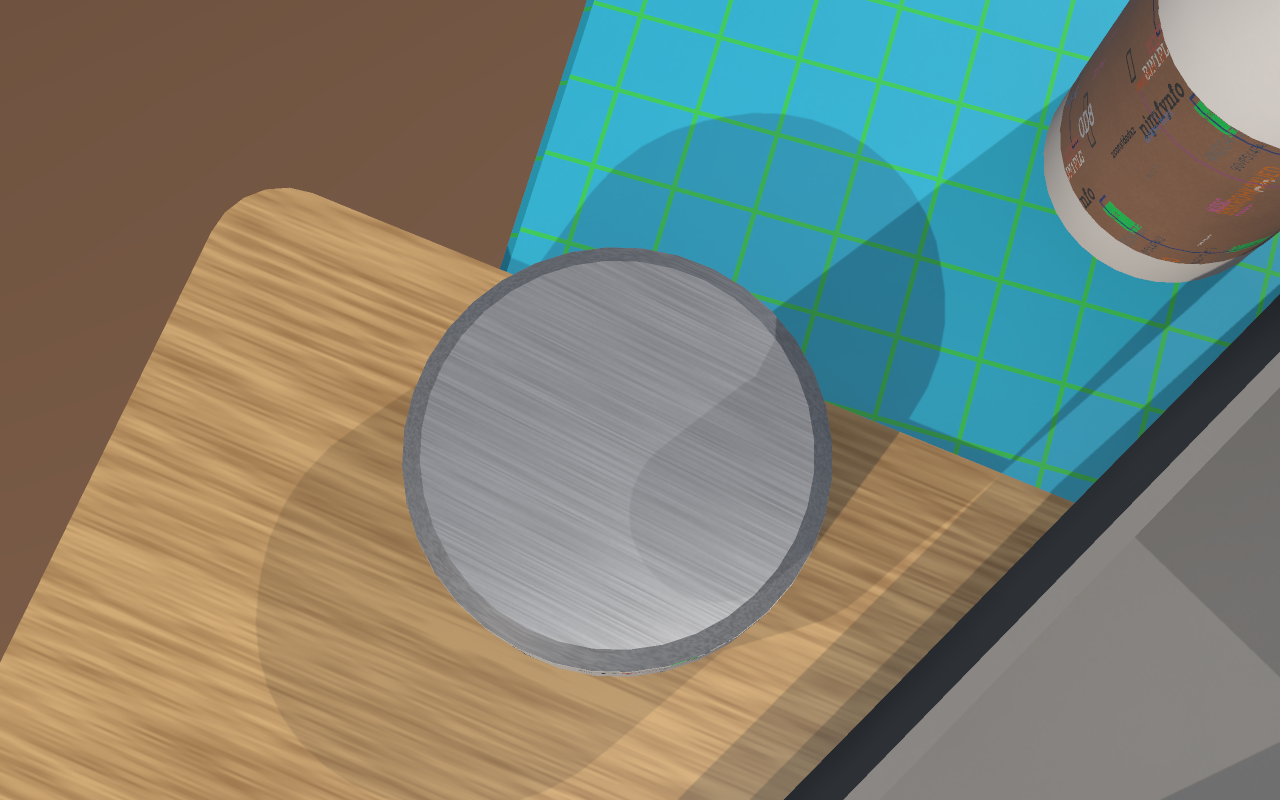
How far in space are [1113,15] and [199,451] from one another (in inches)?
9.03

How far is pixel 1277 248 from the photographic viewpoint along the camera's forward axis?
0.366 metres

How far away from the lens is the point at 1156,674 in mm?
342

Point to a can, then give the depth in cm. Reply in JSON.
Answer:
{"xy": [617, 461], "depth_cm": 31.8}

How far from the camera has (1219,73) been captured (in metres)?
0.275

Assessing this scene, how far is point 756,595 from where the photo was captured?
0.313m

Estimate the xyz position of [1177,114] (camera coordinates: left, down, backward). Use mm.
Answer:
(-97, -52, -295)

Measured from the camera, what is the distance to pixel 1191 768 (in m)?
0.338

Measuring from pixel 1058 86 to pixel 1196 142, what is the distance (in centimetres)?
8.1

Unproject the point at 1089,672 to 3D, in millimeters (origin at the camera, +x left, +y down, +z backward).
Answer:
(-94, 57, -342)

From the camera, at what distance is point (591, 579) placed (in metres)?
0.313

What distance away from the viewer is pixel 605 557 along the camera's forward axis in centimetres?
31.4

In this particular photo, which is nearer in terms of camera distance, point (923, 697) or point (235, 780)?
point (923, 697)

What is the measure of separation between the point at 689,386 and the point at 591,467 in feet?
0.082

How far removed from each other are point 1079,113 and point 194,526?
20.7cm

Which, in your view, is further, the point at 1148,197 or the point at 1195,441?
the point at 1148,197

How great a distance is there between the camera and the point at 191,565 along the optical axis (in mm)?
348
